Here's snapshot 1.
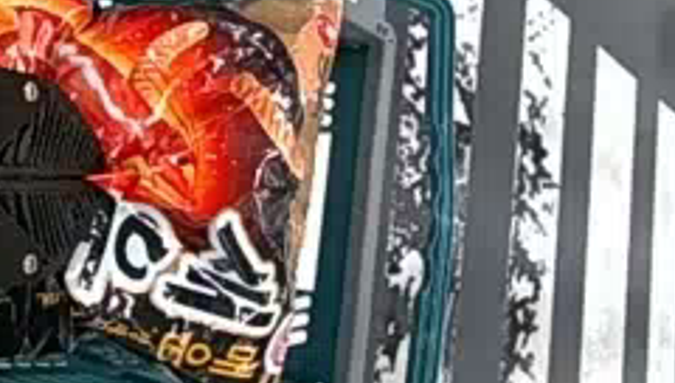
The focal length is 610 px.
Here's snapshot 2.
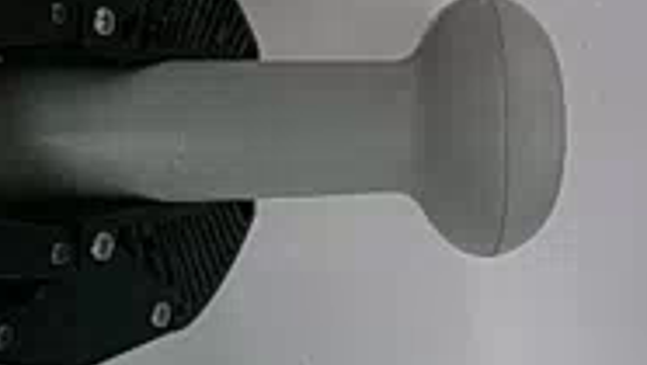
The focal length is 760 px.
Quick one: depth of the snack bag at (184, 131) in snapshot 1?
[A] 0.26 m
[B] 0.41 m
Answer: [A]
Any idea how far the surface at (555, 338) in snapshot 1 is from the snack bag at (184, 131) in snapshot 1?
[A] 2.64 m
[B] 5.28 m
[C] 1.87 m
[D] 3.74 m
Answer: [A]
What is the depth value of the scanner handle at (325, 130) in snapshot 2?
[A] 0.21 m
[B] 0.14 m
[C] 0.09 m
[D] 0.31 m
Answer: [A]
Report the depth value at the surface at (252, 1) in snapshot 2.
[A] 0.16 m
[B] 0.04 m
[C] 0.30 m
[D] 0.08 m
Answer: [C]
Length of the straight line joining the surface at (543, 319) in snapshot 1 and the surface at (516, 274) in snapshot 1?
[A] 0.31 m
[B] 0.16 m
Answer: [A]
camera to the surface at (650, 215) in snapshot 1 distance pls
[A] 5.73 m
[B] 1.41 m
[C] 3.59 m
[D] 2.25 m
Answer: [C]
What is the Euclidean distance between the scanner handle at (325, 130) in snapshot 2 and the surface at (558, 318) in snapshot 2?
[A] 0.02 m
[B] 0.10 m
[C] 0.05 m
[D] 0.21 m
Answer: [D]
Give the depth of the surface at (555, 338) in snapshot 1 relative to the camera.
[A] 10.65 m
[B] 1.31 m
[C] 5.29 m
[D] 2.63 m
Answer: [D]
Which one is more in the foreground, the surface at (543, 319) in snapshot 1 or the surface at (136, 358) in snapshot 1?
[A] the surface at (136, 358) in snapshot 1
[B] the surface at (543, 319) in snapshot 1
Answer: [A]
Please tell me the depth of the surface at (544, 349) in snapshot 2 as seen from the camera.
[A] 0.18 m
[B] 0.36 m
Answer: [B]
